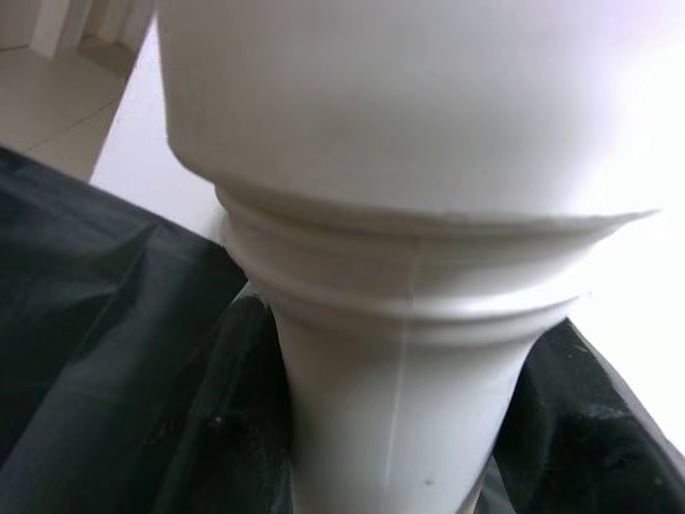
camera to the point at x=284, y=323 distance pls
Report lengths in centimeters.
About 6.0cm
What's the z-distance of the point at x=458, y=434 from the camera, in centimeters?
About 6.1cm
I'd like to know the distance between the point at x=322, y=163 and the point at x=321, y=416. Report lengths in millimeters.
About 36mm
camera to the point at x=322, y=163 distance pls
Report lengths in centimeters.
About 5.3cm
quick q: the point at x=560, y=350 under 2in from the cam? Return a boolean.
False
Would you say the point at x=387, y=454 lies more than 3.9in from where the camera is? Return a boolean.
False
